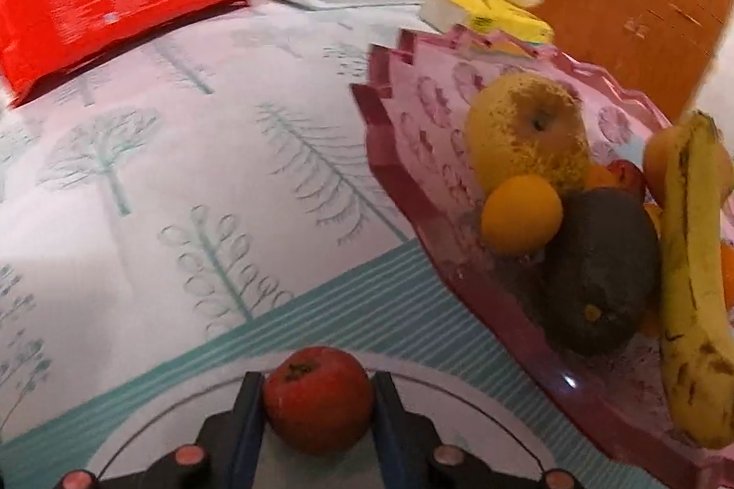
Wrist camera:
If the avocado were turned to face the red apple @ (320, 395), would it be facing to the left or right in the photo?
Left.
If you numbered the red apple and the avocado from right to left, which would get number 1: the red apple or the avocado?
The avocado.
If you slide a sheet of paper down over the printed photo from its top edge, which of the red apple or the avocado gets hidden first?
The avocado.
